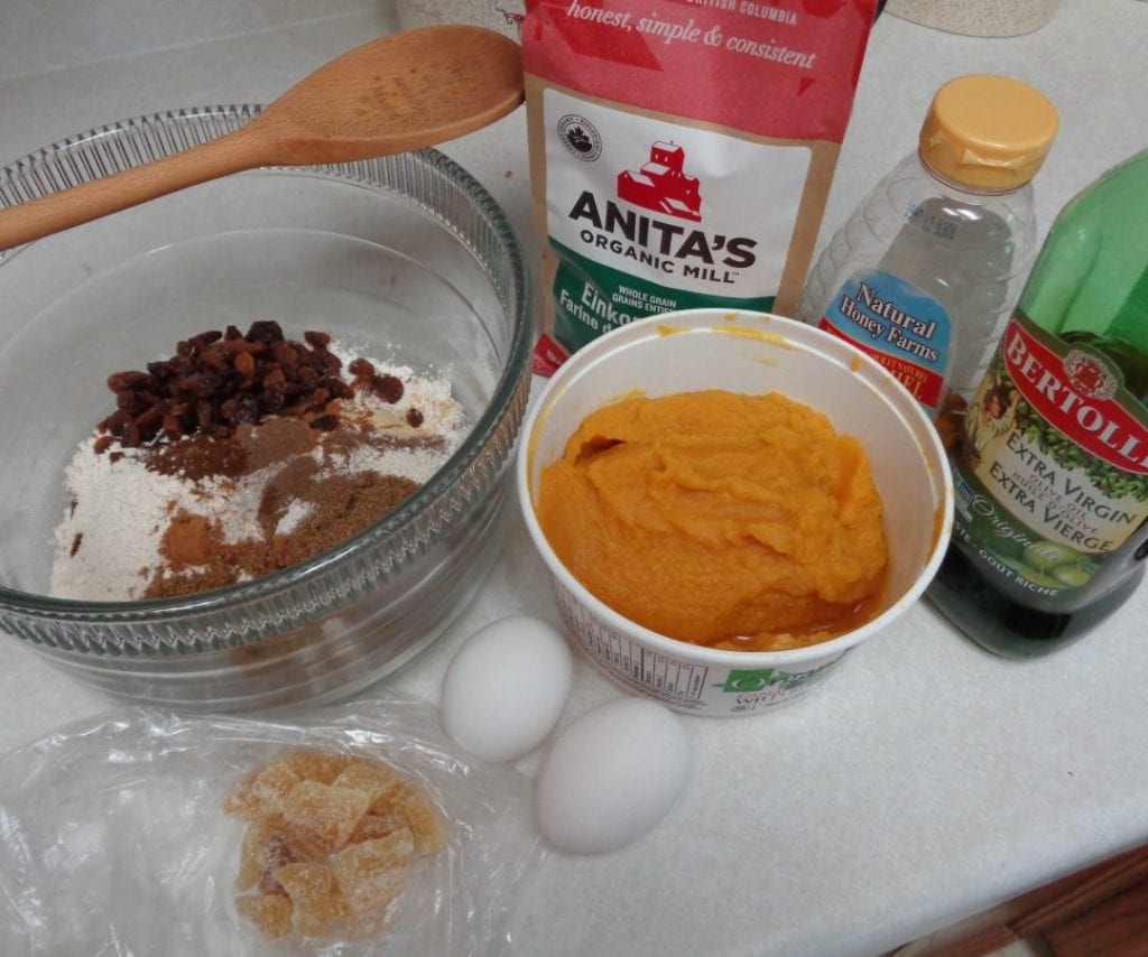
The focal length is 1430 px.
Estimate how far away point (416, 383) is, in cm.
55.5
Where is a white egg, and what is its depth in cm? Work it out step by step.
Pixel: (611, 776)
Edge pixels: (547, 839), (673, 714)
Span in the image = √((673 - 547)² + (839 - 714)²) = 177 px
Actual span ≈ 5.5 cm
Depth = focal length · actual span / span in the image = 1430 · 5.5 / 177 = 44.4 cm
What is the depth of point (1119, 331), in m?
0.428
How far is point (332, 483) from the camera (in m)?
0.504
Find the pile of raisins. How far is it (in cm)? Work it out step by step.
Pixel: (235, 387)
Edge pixels: (100, 424), (400, 380)
Span in the image = √((400 - 100)² + (424 - 380)²) = 303 px
Actual span ≈ 11.4 cm
Depth = focal length · actual span / span in the image = 1430 · 11.4 / 303 = 53.8 cm
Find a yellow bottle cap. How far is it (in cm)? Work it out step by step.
Pixel: (988, 132)
Edge pixels: (919, 139), (1057, 124)
Span in the image = √((1057 - 919)² + (139 - 124)²) = 139 px
Actual span ≈ 4.2 cm
Depth = focal length · actual span / span in the image = 1430 · 4.2 / 139 = 43.2 cm
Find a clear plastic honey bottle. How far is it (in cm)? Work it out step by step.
Pixel: (940, 240)
Edge pixels: (888, 368), (1011, 79)
Span in the image = √((1011 - 888)² + (368 - 79)²) = 314 px
Actual span ≈ 11.0 cm
Depth = focal length · actual span / span in the image = 1430 · 11.0 / 314 = 50.1 cm
